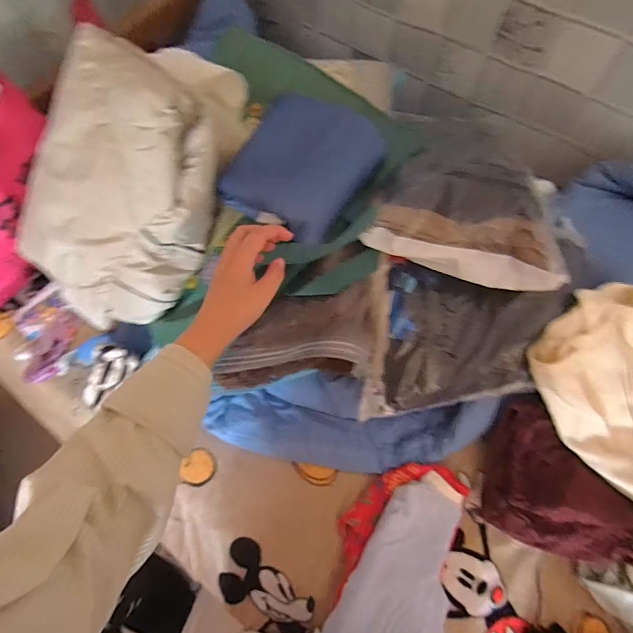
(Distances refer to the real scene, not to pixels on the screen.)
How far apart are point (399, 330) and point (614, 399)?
1.028 feet

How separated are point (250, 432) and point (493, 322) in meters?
0.412

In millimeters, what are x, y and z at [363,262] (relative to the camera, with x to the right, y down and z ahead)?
(60, -69, 518)

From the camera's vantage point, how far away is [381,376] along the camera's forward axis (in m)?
0.570

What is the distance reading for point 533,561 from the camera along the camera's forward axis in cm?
59.5

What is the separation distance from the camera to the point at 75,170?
485mm

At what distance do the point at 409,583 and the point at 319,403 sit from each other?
0.903ft

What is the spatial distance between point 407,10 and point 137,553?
3.170 ft

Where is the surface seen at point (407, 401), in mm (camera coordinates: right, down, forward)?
(127, 119, 563)

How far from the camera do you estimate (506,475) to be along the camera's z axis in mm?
595

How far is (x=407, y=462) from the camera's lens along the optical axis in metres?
0.624

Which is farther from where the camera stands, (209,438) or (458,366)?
(209,438)

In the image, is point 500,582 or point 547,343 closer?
point 547,343

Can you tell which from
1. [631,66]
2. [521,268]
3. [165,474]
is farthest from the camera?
[631,66]

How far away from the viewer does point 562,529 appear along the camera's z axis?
546mm

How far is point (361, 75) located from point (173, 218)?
48.8 centimetres

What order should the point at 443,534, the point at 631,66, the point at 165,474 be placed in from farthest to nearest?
the point at 631,66 > the point at 443,534 > the point at 165,474

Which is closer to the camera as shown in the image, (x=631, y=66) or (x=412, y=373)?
(x=412, y=373)

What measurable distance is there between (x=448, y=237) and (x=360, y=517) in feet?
1.398

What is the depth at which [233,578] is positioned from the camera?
64.4cm

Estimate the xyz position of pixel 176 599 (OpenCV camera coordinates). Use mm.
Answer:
(-341, 690, 984)

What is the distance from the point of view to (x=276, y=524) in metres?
0.639

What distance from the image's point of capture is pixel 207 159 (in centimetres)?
47.9
